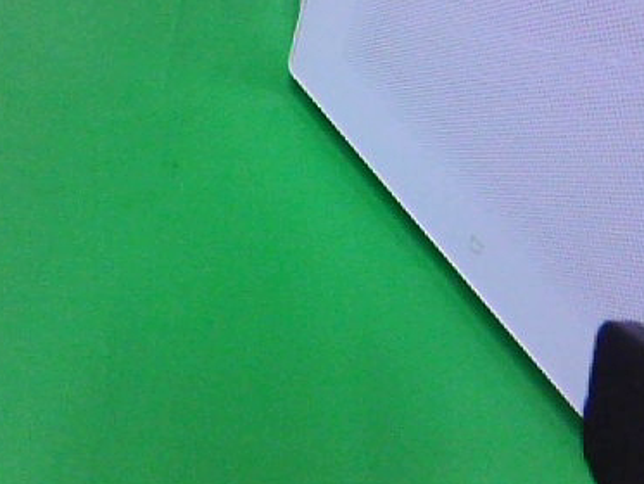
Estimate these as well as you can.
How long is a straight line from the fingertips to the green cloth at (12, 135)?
0.396 m

